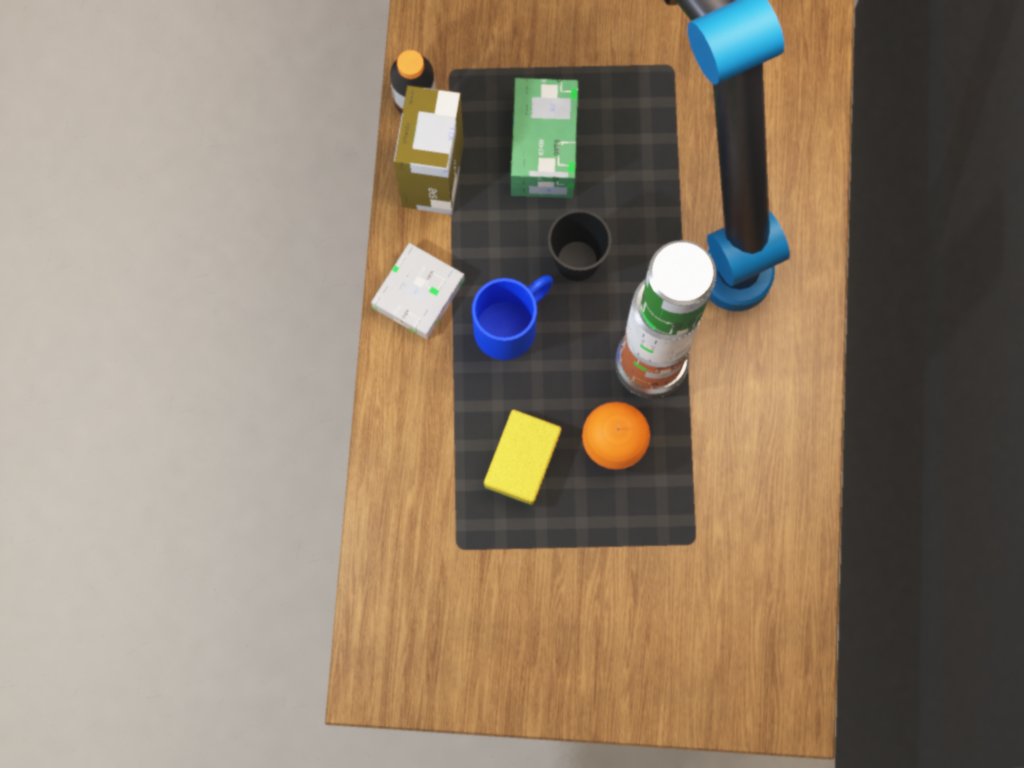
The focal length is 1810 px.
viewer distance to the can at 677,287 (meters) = 1.8
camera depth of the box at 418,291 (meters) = 2.1
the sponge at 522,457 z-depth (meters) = 2.1
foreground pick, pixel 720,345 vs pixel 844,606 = pixel 720,345
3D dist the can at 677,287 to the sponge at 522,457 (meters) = 0.4
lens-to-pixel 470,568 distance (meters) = 2.1
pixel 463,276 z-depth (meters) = 2.1
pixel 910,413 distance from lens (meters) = 2.3
